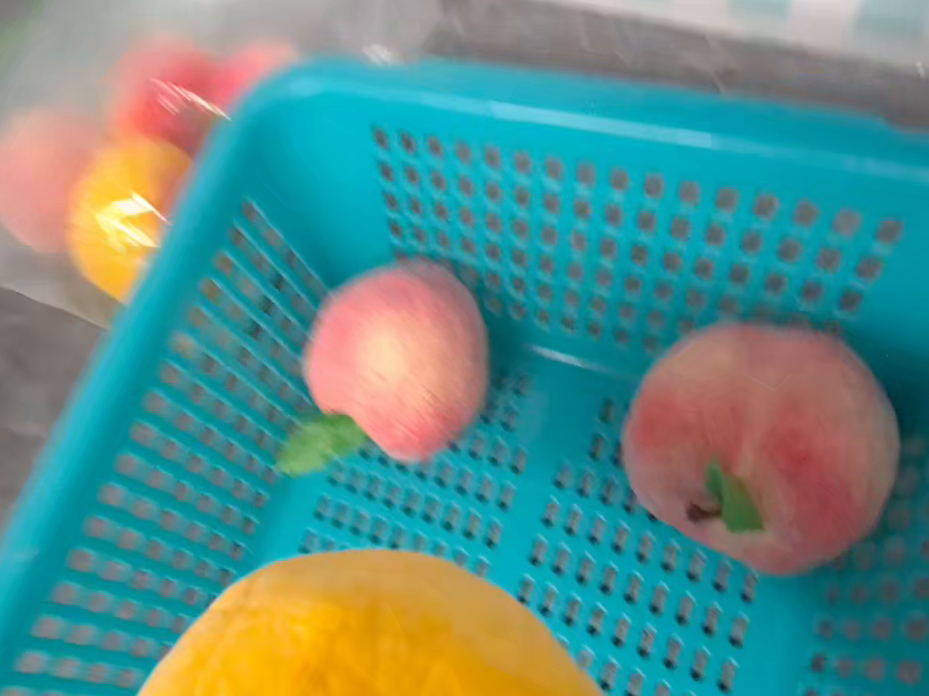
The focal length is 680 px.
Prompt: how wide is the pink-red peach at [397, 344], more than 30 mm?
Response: yes

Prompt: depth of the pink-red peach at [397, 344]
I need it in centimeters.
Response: about 24.1 cm

